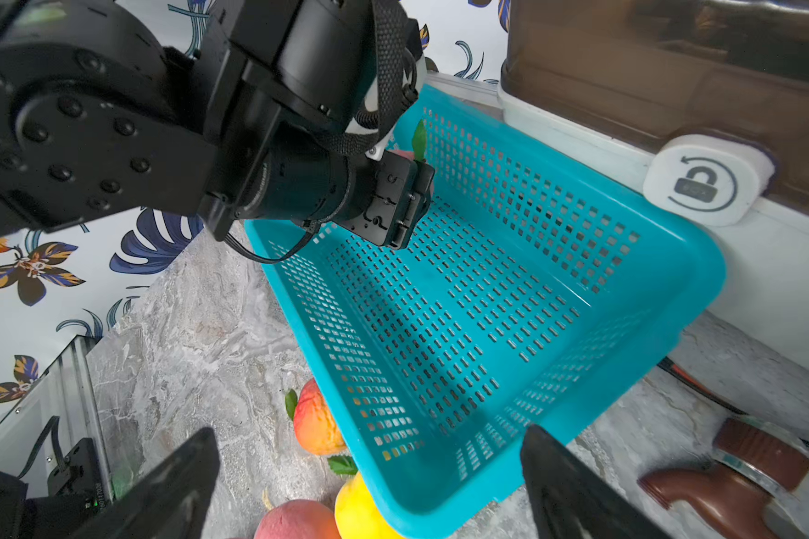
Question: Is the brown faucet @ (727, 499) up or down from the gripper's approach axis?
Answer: down

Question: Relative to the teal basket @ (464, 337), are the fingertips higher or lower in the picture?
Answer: lower

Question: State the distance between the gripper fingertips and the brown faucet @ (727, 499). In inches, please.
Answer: around 10.4 inches

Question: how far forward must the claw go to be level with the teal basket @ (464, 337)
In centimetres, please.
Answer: around 19.7 centimetres

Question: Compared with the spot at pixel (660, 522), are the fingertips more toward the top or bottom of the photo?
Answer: top

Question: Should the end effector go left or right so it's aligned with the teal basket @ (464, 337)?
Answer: right

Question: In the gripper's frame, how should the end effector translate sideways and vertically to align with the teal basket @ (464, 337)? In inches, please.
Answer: right by 3.7 inches, then down by 4.5 inches

